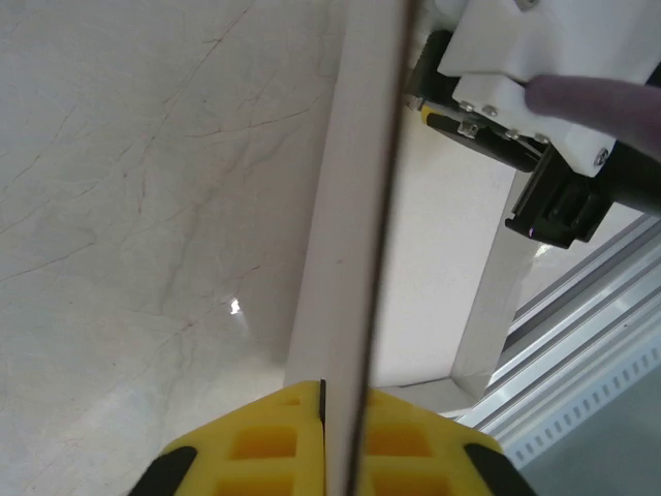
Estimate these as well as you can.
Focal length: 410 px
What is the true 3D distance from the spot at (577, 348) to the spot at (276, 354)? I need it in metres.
0.255 m
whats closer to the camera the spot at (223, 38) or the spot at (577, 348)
the spot at (223, 38)
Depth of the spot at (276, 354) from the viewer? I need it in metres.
0.253 m
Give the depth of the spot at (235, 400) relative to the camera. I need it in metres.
0.258 m
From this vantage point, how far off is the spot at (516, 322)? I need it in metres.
0.304 m
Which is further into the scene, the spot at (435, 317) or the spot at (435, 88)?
the spot at (435, 317)
